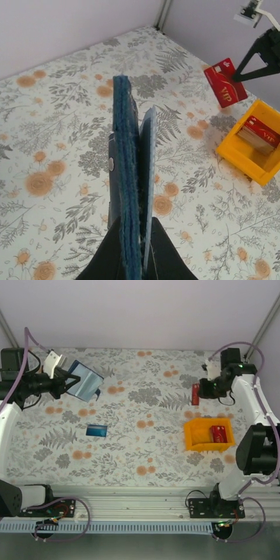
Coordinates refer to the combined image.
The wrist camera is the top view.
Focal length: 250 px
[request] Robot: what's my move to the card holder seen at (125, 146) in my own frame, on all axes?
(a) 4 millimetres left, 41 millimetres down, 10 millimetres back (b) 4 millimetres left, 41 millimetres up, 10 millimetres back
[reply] b
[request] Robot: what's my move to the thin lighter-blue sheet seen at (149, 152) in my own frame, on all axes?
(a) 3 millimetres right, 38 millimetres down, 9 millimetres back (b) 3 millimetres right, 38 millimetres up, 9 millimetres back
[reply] b
